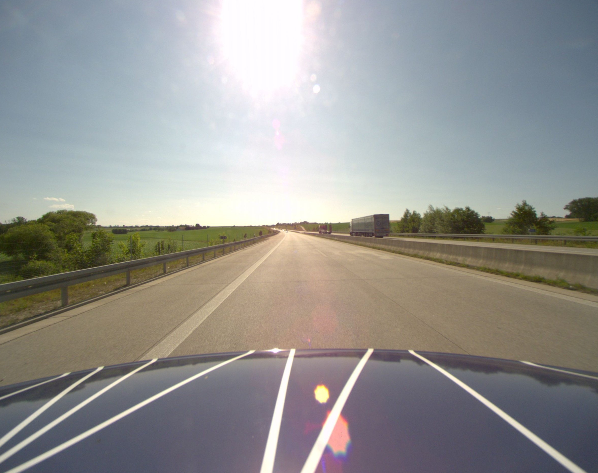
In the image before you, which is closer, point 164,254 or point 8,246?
point 164,254

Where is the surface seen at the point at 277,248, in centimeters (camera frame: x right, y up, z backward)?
(-216, -114, -2241)

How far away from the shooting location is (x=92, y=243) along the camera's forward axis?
49.4 ft

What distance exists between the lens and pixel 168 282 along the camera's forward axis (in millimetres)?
8030

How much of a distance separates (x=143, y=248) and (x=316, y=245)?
1520 cm

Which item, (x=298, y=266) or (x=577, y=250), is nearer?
(x=298, y=266)

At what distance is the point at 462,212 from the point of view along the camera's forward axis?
34139 millimetres

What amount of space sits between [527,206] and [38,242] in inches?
3026

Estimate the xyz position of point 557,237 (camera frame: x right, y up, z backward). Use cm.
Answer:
(1889, -8, -1731)

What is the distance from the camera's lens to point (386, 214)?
36.0 meters

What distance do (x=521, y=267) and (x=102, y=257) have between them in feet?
62.9

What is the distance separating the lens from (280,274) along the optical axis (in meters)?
8.98

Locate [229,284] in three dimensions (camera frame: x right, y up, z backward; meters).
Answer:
(-2.30, -1.56, -7.49)

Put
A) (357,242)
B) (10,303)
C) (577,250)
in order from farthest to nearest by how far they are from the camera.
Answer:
1. (357,242)
2. (577,250)
3. (10,303)

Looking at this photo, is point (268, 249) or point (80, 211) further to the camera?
point (80, 211)

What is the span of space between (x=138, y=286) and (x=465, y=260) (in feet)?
38.9

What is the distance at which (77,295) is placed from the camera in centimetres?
653

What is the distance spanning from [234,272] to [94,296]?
14.5 ft

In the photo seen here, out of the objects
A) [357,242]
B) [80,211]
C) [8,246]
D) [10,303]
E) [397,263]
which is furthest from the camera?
[80,211]

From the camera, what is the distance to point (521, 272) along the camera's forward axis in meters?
6.91

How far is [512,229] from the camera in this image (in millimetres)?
25054

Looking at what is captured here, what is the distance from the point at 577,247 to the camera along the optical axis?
16547 millimetres

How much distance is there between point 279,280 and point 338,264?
13.7 feet
